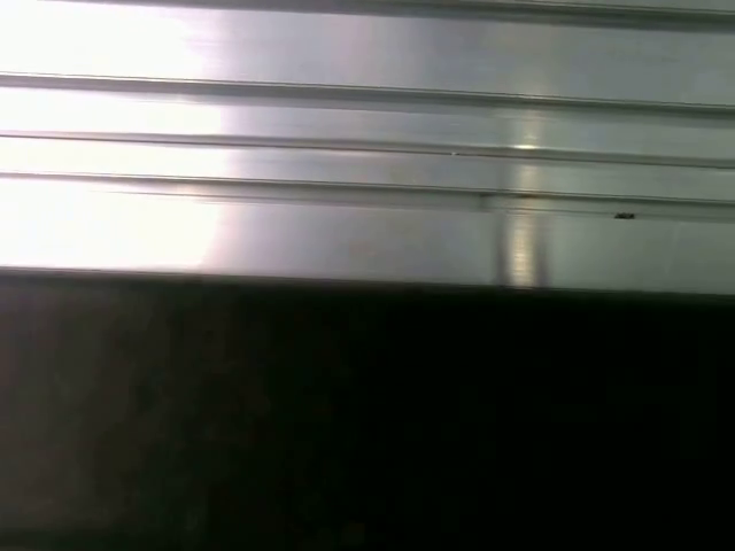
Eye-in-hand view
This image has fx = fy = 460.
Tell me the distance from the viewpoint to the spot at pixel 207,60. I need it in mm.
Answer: 188
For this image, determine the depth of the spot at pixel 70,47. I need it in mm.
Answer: 187
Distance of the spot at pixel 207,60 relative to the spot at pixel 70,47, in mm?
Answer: 56
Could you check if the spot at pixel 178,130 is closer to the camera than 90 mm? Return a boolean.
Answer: False
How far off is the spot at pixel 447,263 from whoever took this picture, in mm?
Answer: 194
